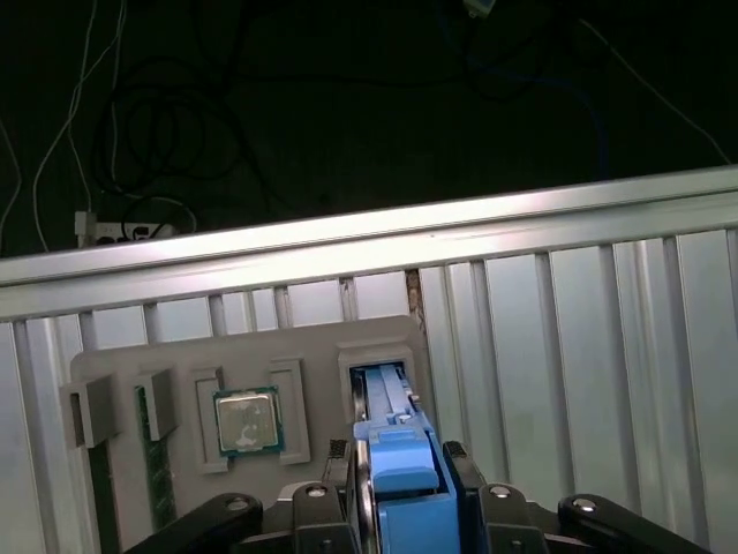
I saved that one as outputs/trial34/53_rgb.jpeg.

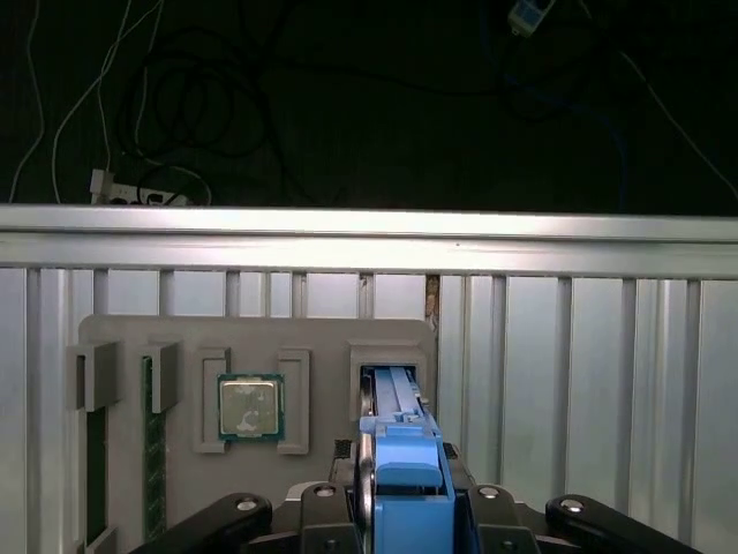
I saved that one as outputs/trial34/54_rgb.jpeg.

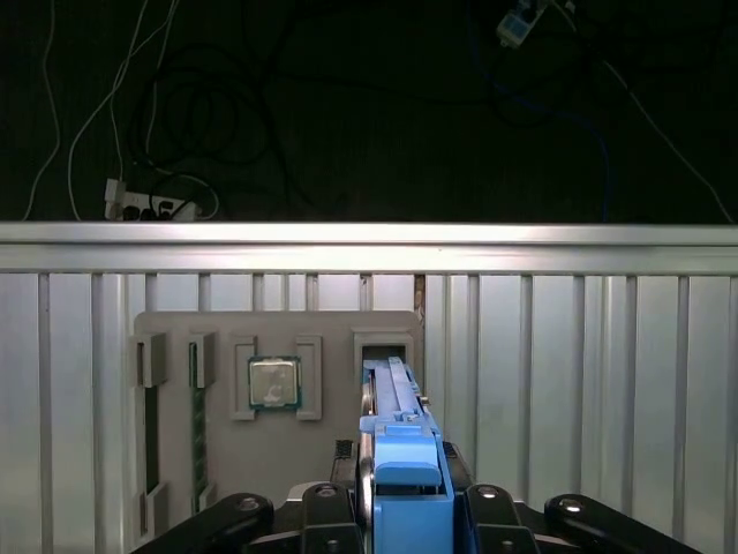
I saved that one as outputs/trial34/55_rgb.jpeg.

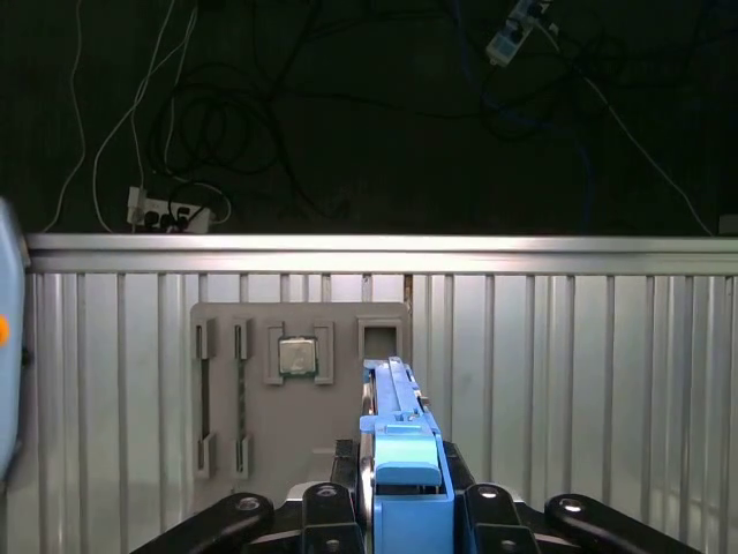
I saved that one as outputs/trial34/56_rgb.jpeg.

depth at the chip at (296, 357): 421 millimeters
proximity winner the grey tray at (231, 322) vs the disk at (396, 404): the disk
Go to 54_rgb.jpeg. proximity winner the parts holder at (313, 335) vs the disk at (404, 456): the disk
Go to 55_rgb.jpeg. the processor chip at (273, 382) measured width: 35 millimeters
